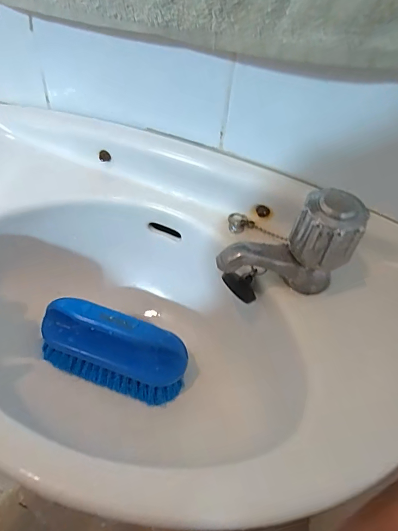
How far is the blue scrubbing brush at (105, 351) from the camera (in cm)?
37.7
